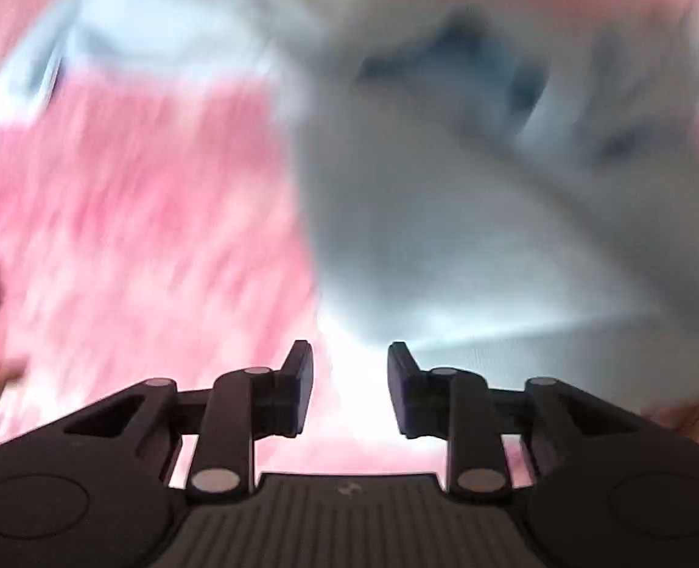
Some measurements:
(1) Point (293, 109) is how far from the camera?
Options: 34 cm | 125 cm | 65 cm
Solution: 34 cm
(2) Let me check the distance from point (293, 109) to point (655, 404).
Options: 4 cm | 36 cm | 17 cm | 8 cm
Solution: 36 cm
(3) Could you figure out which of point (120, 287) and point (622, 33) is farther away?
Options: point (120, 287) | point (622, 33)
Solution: point (622, 33)
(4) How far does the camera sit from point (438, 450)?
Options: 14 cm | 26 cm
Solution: 26 cm
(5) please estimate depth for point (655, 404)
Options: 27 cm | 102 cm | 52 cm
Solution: 27 cm
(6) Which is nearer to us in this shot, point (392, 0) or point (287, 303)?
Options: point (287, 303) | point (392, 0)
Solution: point (287, 303)
